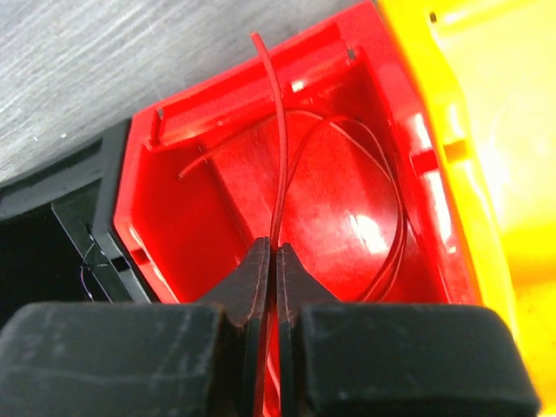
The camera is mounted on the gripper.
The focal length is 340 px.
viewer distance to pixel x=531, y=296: 0.195 m
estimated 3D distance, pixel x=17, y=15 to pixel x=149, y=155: 0.129 m
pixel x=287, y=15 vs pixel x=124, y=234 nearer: Pixel x=124, y=234
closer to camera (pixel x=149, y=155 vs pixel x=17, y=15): Pixel x=149, y=155
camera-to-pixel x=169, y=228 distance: 0.155 m
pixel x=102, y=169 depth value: 0.164 m
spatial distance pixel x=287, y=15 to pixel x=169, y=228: 0.119 m
